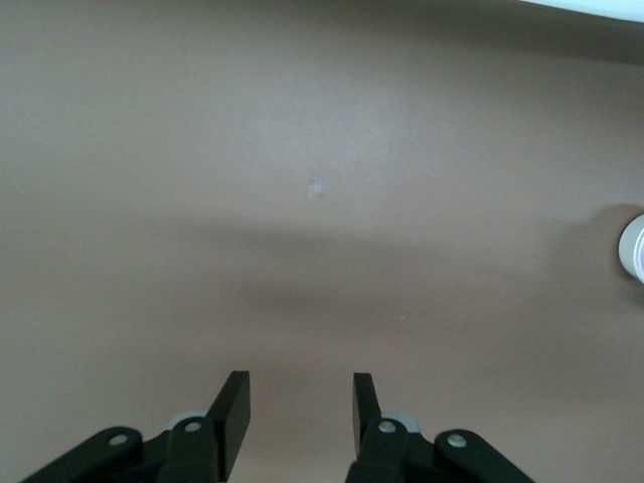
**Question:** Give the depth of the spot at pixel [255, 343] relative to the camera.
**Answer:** The depth is 57.7 centimeters.

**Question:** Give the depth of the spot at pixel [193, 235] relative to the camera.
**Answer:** The depth is 54.7 centimeters.

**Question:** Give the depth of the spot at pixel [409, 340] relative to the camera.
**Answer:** The depth is 57.8 centimeters.

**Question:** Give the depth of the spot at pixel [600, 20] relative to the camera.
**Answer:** The depth is 49.9 centimeters.

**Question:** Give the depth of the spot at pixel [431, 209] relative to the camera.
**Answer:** The depth is 54.3 centimeters.

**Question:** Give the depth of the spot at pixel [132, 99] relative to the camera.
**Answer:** The depth is 51.2 centimeters.

